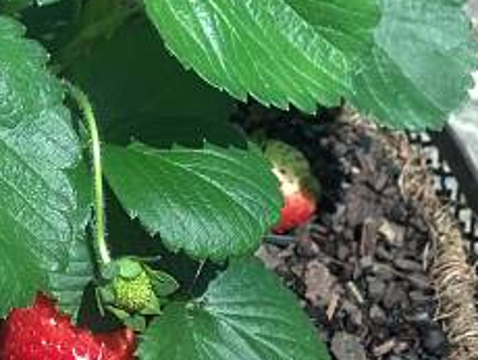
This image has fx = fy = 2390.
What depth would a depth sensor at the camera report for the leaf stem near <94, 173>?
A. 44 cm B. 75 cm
A
